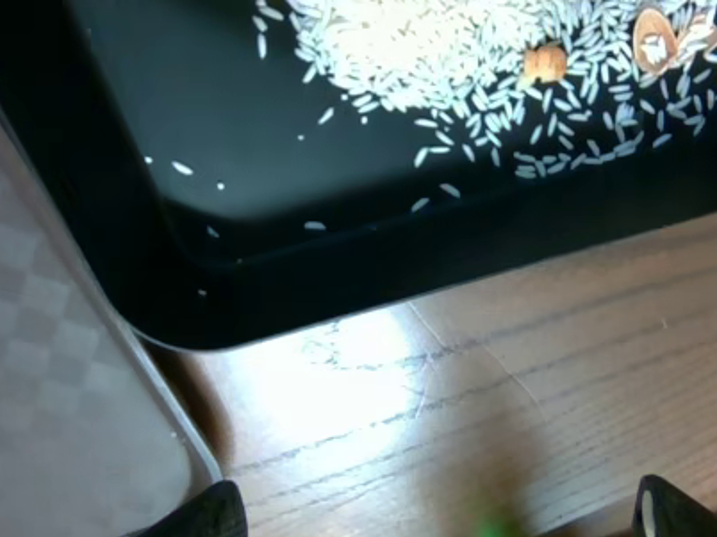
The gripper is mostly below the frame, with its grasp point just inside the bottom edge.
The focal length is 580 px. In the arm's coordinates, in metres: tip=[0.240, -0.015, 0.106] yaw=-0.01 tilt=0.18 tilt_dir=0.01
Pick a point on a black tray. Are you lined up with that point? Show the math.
Black tray: pixel (122, 81)
Where the gripper would land: (370, 278)
Gap right in the picture ≈ -0.068 m
Gap up in the picture ≈ 0.065 m
Picture right, in the arm's axes = (cos(yaw), sin(yaw)) = (cos(-0.01), sin(-0.01)) = (1.000, -0.010)
Picture up, in the arm's axes = (-sin(yaw), cos(yaw)) = (0.010, 1.000)
Move = gap right × picture right + gap up × picture up = -0.068 × (1.000, -0.010) + 0.065 × (0.010, 1.000) = (-0.067, 0.066) m
Target = tip + move = (0.240, -0.015) + (-0.067, 0.066) = (0.173, 0.051) m
Distance to move = √((-0.067)² + 0.066²) = 0.094 m
Lined up (within 0.02 m)? 0.094 ≥ 0.02, so no
